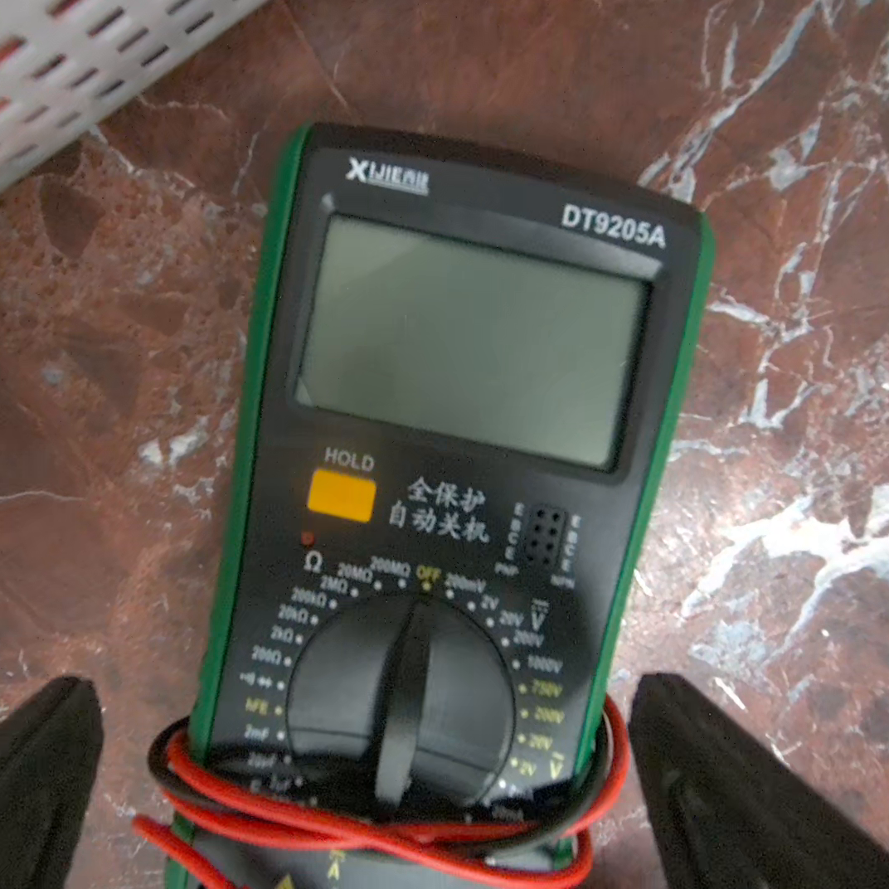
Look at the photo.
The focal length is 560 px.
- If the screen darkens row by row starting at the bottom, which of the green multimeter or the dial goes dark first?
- the dial
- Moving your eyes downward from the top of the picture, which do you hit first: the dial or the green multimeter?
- the green multimeter
